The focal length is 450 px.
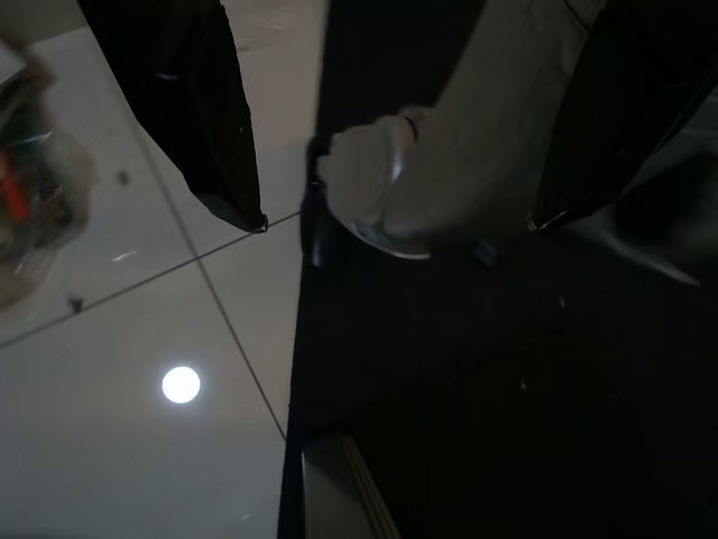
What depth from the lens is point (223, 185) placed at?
88 mm

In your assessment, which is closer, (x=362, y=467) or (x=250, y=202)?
(x=250, y=202)

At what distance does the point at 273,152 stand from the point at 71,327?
14.31 inches

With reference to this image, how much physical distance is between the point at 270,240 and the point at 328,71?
0.269 m

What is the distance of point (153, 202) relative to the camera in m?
0.617

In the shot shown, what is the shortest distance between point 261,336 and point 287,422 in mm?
129

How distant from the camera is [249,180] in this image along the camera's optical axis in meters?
0.106

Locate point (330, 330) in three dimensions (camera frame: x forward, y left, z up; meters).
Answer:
(0.626, 0.043, -0.073)

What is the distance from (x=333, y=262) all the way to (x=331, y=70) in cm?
29.3

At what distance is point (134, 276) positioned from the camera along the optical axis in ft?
2.005

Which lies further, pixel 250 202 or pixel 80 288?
pixel 80 288

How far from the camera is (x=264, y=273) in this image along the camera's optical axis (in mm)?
647

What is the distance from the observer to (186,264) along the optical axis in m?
0.627

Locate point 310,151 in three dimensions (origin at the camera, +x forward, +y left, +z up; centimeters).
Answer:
(65.2, 7.5, 18.6)

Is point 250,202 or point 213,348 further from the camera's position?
point 213,348

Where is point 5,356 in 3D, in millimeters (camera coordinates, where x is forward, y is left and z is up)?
(573, 461, -101)

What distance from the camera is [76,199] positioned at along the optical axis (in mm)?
588

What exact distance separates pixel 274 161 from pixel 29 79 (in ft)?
1.060

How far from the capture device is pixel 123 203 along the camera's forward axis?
60.6 centimetres

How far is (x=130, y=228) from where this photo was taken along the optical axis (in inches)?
23.98

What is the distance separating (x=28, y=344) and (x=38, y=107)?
308 mm
